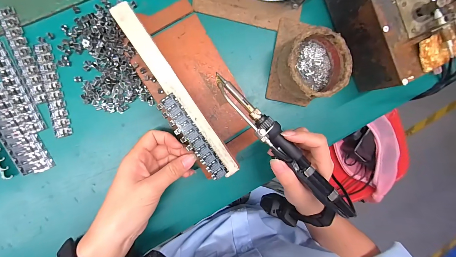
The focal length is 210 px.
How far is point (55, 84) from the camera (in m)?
0.247
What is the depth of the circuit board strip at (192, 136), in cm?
23.9
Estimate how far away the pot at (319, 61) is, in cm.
27.7
